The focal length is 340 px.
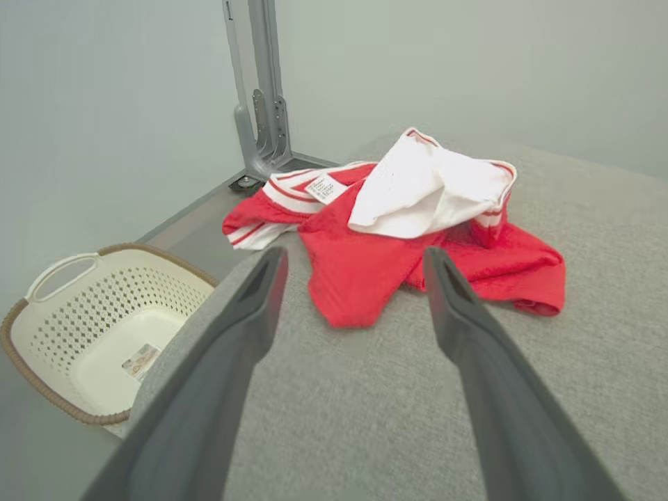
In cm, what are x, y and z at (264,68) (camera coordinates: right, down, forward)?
(-18.4, -48.4, 88.4)

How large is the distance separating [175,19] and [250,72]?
0.236 meters

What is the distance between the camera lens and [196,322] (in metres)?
0.271

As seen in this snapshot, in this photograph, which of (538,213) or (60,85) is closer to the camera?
(538,213)

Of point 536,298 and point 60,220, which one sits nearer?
point 536,298

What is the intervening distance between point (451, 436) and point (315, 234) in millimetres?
173

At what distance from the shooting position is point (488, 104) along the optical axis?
69.8cm

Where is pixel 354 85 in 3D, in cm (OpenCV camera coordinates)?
(5.1, -40.9, 82.5)

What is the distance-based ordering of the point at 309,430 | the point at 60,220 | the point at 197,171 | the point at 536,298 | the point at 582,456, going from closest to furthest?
the point at 582,456 < the point at 309,430 < the point at 536,298 < the point at 60,220 < the point at 197,171

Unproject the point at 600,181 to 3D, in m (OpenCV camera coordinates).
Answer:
(0.300, -0.077, 0.364)

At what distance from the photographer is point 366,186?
0.938ft

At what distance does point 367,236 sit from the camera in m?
0.271

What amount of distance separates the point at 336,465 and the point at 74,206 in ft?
2.176

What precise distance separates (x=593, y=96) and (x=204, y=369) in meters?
0.800

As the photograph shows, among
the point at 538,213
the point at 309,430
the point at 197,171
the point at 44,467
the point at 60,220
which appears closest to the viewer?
the point at 309,430

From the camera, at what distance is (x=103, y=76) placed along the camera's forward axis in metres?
0.571

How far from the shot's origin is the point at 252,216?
0.320 meters

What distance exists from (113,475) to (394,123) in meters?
0.873

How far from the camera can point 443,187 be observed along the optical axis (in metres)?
0.247

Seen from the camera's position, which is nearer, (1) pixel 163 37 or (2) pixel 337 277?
(2) pixel 337 277

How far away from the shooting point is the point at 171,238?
847 millimetres

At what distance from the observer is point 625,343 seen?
215 mm

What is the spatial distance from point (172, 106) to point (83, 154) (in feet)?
0.666
